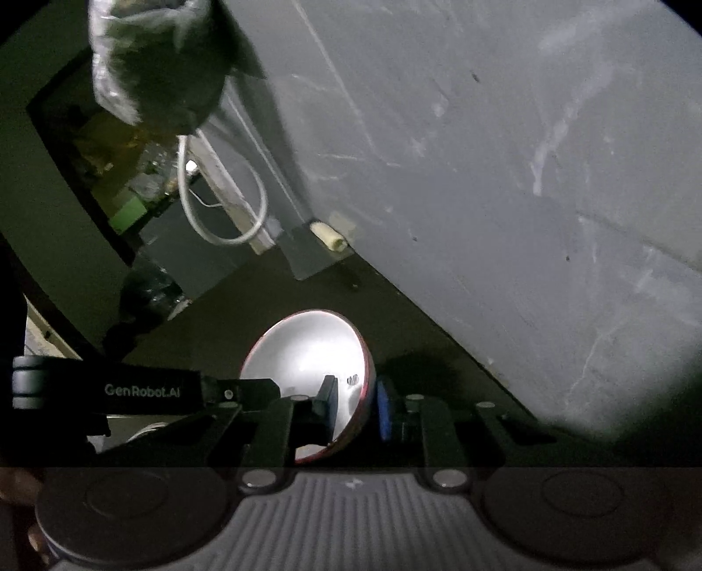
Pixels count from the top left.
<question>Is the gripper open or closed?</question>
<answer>The gripper is partly open, with a gap between its two fingers.</answer>
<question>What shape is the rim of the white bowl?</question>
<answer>Round</answer>
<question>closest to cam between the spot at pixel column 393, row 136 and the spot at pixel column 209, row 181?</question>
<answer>the spot at pixel column 393, row 136</answer>
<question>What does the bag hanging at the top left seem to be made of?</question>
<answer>It seems to be made of thin, see-through plastic.</answer>
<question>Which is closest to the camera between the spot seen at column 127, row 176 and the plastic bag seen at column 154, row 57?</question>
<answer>the plastic bag</answer>
